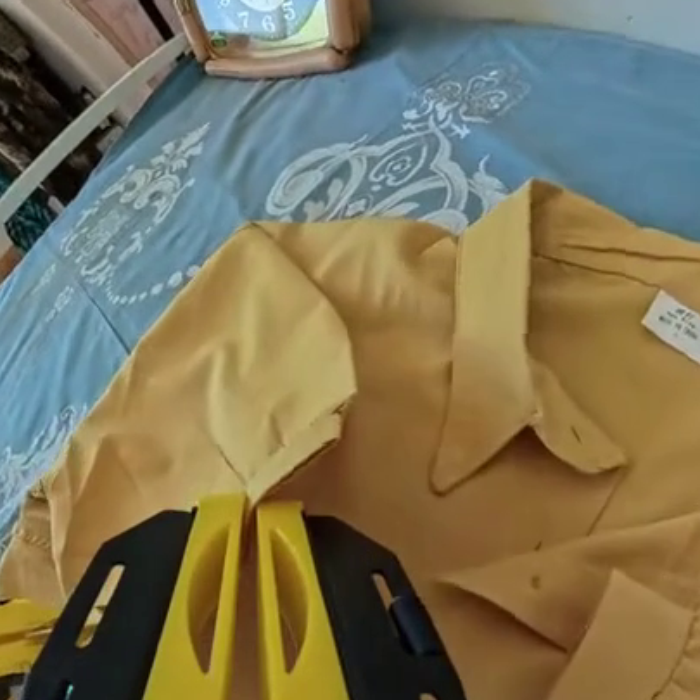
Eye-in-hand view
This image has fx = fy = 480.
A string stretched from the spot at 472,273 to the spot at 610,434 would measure eleven centimetres.
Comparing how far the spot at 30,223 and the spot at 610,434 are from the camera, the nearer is the spot at 610,434.
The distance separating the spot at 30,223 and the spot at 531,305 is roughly two hundred forty-five centimetres.
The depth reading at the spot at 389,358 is twenty-eight centimetres.
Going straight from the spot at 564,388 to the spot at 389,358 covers ten centimetres.
